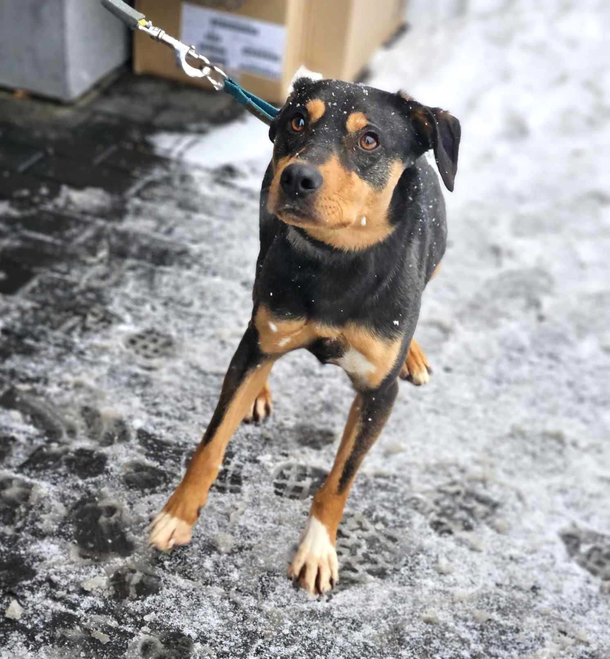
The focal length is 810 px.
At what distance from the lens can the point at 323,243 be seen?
2.13 metres

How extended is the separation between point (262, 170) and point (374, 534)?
254cm

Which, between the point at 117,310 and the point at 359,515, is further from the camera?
the point at 117,310

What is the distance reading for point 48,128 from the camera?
4641 mm

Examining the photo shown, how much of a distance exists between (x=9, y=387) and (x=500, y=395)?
1971 millimetres

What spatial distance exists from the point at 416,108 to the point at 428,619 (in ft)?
4.96

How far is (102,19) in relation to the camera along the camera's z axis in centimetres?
491

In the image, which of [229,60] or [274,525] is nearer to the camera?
[274,525]

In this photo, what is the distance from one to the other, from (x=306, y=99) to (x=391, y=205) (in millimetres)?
349

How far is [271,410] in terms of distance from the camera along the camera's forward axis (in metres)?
3.14

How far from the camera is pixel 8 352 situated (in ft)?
10.5

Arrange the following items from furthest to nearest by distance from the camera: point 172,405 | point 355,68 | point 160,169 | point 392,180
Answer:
point 355,68 > point 160,169 > point 172,405 > point 392,180

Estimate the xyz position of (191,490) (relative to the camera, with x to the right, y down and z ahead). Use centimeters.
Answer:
(-35, 49, 249)

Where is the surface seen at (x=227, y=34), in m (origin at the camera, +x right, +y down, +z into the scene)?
(-0.48, -1.83, 5.05)

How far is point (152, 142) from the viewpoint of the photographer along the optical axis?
4.70m

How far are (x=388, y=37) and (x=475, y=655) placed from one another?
4.99 meters

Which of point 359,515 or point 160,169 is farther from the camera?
point 160,169

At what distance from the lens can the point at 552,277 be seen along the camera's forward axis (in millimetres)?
4180

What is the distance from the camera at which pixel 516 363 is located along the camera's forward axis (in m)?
3.63

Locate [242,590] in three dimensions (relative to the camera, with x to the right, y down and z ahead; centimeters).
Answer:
(-19, 79, 246)

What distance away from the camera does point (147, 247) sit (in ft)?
12.9

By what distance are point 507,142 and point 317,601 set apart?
11.9 feet

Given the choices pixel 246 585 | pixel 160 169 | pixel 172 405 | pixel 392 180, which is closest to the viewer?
pixel 392 180
